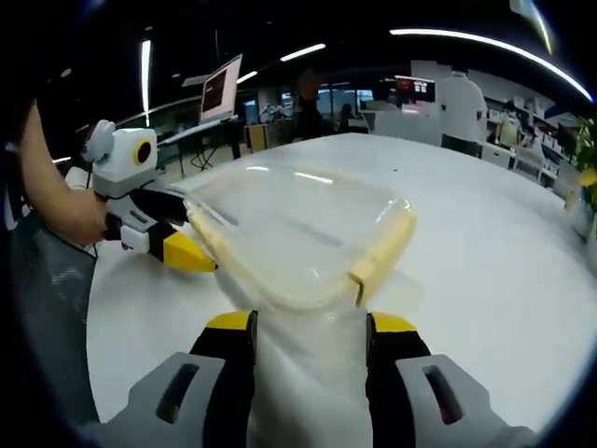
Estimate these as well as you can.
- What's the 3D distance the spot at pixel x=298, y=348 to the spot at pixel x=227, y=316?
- about 52 mm
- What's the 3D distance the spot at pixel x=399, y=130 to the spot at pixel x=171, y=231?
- about 1377 mm
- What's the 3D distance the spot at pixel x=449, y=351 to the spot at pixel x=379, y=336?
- about 74 mm
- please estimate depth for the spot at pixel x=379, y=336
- about 76 mm
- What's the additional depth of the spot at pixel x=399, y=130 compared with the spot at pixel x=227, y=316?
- about 1004 mm
